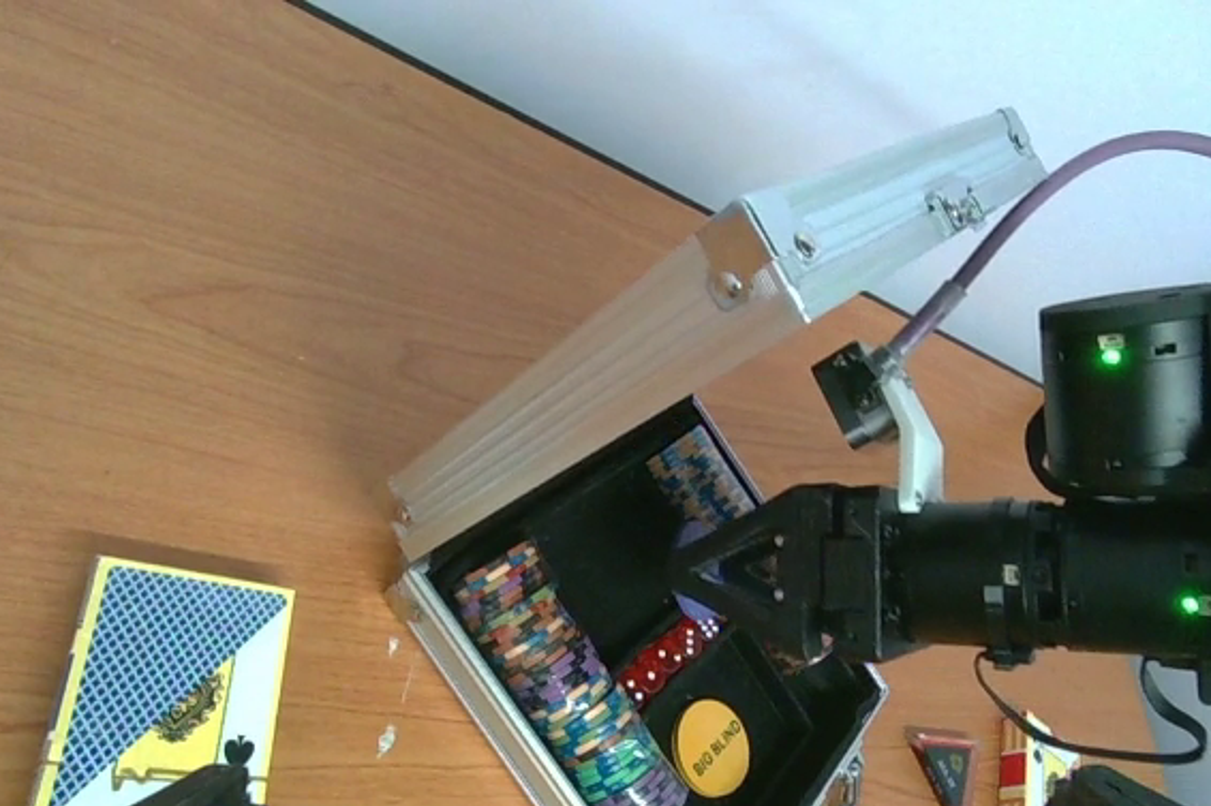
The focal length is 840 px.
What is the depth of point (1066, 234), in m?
0.675
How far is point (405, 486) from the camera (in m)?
0.311
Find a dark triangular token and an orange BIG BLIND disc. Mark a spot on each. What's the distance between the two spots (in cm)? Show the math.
Dark triangular token: pixel (944, 775), depth ~ 52.5 cm
Orange BIG BLIND disc: pixel (713, 747), depth ~ 41.8 cm
Difference in the image plane ~ 16.2 cm
Depth difference = 52.5 - 41.8 = 10.7 cm
Distance = sqrt(difference in the image plane**2 + depth difference**2) = sqrt(16.2**2 + 10.7**2) = 19.4 cm
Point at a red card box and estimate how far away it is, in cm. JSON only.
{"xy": [1032, 783], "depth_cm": 55.2}
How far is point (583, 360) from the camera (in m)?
0.226
